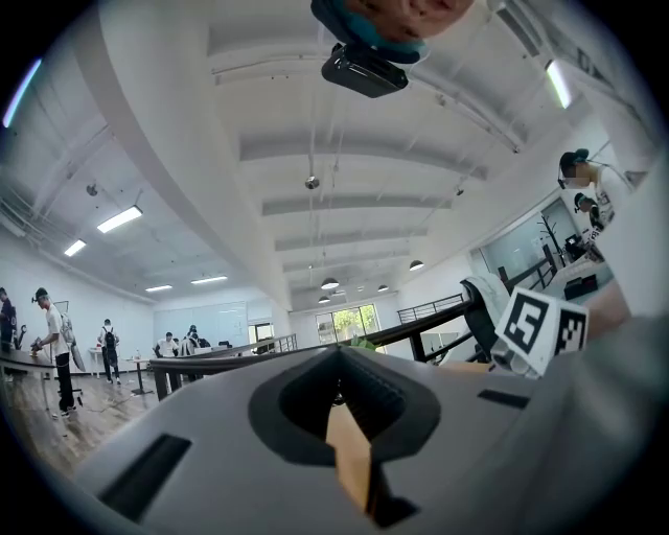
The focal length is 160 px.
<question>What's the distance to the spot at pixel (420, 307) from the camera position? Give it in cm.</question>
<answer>553.9 centimeters</answer>
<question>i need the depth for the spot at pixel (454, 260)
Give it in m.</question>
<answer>4.704 meters</answer>
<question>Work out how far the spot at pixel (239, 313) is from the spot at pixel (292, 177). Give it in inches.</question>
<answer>165.6 inches</answer>
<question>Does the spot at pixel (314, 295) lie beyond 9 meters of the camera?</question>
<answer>Nope</answer>
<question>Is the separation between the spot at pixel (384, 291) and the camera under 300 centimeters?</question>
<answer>Nope</answer>
